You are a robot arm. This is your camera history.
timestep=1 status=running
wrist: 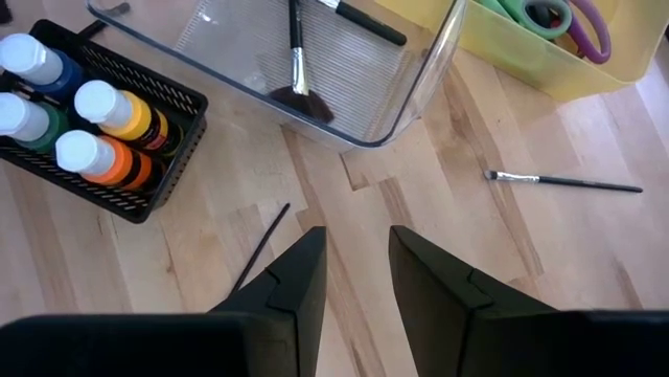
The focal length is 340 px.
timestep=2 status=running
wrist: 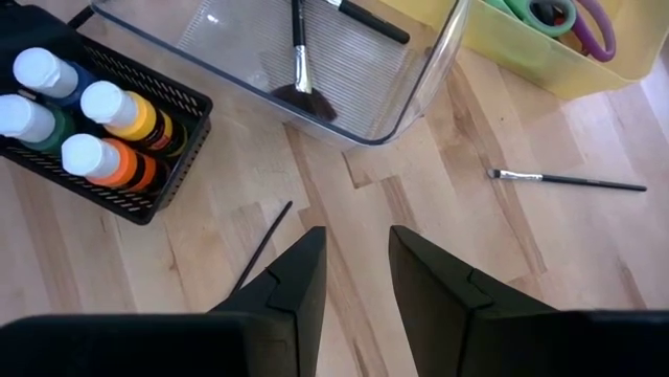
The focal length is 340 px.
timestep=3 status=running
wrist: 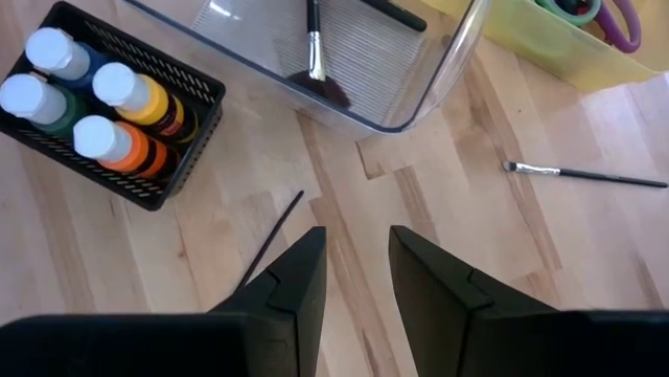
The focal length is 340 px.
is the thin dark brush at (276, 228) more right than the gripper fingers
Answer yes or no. No
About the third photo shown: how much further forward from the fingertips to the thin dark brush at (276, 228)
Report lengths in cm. 18.0 cm
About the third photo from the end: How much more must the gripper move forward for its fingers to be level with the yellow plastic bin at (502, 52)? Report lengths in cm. 23.9 cm
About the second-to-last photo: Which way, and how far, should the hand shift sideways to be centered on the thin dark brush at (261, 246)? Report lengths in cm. Left: 7.6 cm
